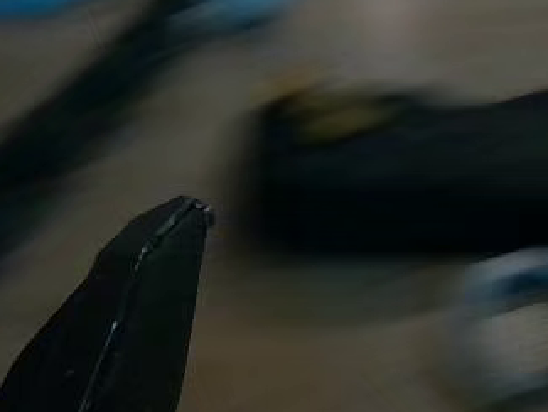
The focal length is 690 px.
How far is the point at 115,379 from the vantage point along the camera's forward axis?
7.7 centimetres

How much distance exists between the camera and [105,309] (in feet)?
0.266

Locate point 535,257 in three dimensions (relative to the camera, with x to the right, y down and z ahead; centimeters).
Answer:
(8.9, 1.8, 23.3)

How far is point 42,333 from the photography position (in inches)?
3.22

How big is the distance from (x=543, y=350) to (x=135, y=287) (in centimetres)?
16.0

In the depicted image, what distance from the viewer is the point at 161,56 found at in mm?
392

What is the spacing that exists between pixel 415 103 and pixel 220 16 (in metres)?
0.198

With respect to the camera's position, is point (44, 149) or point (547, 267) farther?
point (44, 149)

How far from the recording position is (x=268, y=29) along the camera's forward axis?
42.2 cm

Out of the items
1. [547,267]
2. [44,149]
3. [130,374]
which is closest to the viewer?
[130,374]

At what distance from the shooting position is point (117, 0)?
18.56 inches

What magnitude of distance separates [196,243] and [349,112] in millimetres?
170

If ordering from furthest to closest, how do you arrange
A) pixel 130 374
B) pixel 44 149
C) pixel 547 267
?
1. pixel 44 149
2. pixel 547 267
3. pixel 130 374

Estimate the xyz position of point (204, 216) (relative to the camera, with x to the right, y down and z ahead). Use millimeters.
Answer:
(-10, 1, 111)

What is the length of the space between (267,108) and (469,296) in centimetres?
10.7

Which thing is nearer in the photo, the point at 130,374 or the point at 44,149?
the point at 130,374

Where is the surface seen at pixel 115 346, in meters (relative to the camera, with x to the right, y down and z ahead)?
(-0.016, 0.014, 0.078)

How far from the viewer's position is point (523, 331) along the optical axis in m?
0.213

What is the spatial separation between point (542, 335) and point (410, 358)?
41mm

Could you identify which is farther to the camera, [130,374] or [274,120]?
[274,120]

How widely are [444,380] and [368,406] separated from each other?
2.4 centimetres

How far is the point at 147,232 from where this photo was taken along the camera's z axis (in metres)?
0.095

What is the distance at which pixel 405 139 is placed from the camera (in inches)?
9.84
